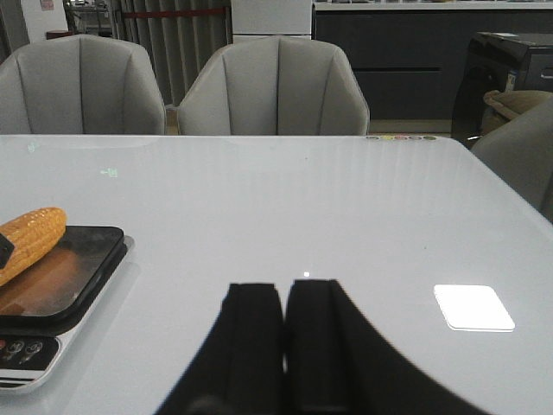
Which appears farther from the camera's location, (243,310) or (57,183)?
(57,183)

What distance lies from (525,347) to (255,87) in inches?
36.56

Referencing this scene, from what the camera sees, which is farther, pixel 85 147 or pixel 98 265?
pixel 85 147

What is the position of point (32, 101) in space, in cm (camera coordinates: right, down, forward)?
(-63.5, -25.2, 113.0)

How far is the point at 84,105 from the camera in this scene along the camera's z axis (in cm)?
117.5

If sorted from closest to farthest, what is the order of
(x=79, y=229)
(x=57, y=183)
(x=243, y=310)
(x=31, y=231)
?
1. (x=243, y=310)
2. (x=31, y=231)
3. (x=79, y=229)
4. (x=57, y=183)

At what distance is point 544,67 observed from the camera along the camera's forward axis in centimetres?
158.8

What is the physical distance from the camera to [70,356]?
34.2 cm

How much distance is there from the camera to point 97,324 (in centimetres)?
37.7

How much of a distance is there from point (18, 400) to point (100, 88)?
98.9 cm

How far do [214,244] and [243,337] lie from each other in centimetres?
41.8

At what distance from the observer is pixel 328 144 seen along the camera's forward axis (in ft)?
2.728

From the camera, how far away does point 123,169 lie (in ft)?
2.361

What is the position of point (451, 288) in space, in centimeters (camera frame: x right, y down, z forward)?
(17.7, 9.0, 42.7)

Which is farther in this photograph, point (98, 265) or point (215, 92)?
point (215, 92)

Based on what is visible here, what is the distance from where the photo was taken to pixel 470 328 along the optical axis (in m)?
0.375

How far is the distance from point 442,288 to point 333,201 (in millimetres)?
216

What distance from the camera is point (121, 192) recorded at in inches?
25.02

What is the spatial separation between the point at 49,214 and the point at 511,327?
43.4 centimetres

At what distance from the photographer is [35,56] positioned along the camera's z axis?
1124mm

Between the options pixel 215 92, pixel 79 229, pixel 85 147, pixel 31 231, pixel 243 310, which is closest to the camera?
pixel 243 310

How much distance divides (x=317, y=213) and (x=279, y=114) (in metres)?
0.649

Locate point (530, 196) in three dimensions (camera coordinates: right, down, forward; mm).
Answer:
(451, -1, 756)
